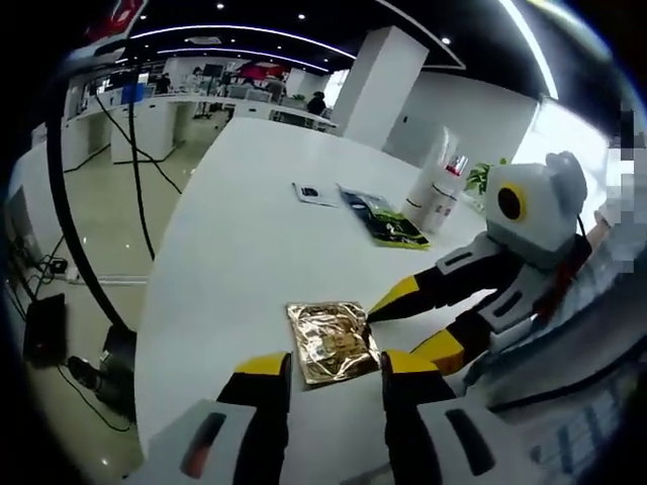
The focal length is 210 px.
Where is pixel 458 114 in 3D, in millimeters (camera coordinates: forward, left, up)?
(2040, -1695, 1895)

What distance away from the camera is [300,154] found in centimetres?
51.3

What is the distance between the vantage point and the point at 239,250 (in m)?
0.187

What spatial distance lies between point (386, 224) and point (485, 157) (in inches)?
102.83

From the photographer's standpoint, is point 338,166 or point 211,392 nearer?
point 211,392

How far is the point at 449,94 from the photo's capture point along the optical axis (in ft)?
6.753

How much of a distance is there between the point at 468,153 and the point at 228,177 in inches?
111.34

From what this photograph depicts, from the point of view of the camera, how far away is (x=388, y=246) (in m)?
0.267

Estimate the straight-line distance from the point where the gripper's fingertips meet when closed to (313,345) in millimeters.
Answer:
17

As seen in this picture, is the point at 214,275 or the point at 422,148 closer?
the point at 214,275

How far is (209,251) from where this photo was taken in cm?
17.4

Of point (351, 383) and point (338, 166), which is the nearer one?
point (351, 383)

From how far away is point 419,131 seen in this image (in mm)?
2656

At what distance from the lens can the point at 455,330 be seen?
0.107 meters

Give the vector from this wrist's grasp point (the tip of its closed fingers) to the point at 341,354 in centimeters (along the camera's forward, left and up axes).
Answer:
(1.0, -0.8, -1.7)

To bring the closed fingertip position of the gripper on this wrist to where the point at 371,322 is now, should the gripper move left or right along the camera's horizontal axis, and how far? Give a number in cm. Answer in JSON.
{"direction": "right", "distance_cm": 3.4}

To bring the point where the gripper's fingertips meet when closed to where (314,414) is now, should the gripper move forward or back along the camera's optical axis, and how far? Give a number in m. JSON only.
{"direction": "back", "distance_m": 0.026}

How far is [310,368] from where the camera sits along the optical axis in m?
0.121

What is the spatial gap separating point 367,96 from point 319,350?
9.861 feet

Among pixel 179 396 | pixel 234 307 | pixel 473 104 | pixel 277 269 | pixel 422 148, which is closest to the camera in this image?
pixel 179 396

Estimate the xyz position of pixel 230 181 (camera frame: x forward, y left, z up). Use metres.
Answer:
(0.292, 0.158, 0.115)

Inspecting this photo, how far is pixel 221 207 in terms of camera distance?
0.232 meters

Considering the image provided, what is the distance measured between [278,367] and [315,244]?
15.3cm

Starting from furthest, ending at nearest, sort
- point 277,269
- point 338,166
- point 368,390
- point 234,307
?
point 338,166, point 277,269, point 234,307, point 368,390

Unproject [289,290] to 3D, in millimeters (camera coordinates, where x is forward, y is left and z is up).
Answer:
(169, 35, -28)

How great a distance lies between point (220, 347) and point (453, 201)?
383 mm

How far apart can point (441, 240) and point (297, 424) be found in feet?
1.123
